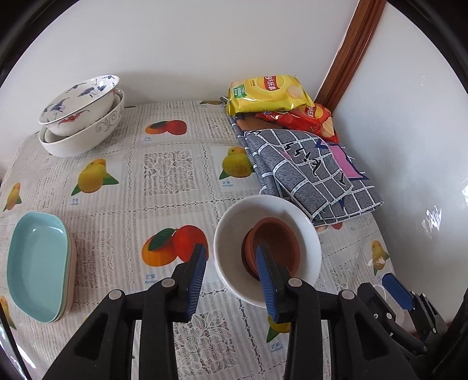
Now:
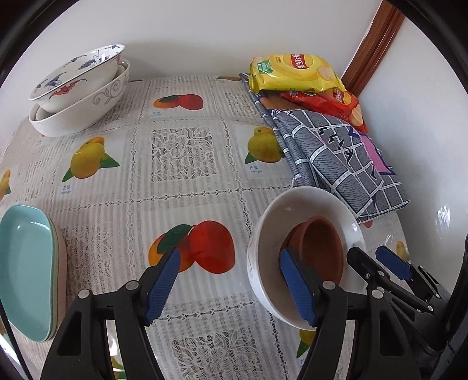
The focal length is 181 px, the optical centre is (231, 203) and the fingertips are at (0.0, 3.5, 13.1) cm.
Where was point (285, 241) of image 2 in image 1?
[244, 240]
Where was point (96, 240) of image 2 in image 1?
[101, 241]
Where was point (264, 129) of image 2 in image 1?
[237, 149]
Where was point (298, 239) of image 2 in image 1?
[251, 237]
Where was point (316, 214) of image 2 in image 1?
[269, 216]
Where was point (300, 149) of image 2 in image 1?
[265, 165]
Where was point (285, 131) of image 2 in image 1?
[253, 150]
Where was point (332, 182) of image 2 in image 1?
[290, 190]
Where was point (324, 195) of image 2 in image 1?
[278, 201]
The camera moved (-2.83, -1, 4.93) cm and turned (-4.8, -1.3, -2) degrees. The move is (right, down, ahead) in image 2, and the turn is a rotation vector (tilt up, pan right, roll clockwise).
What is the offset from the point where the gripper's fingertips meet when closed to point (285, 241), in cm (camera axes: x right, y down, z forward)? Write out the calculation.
In image 1: (244, 240)
Lens distortion: too large to triangulate
Estimated depth ≈ 14.3 cm
Right of the camera ≈ 4.5 cm
Down from the camera ≈ 3.2 cm
From the fingertips = (right, down, depth) - fingertips = (4.5, 3.2, 14.3) - (0.0, 3.5, 13.1) = (4.5, -0.3, 1.2) cm
Between the fingers? maybe
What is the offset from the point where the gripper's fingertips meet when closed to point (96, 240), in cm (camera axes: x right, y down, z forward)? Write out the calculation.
In image 1: (101, 241)
Lens distortion: large, but it has little effect on this depth
Without the rotation = (101, 241) rotated by (4.8, 1.3, 2) degrees = (108, 221)
Shift in y = 221 - 240 = -19 px
Pixels from centre = 221 - 203 = 18 px
Depth = (focal length × move down - pixels from centre × move ahead) / shift = (181 × (-1) - 18 × 4.93) / (-19) = (-181 - 88.74) / (-19) = -269.74 / (-19) = 14.2 cm
Right of the camera ≈ -13.6 cm
Down from the camera ≈ 3.7 cm
From the fingertips = (right, down, depth) - fingertips = (-13.6, 3.7, 14.2) - (0.0, 3.5, 13.1) = (-13.6, 0.2, 1.1) cm
Between the fingers? no
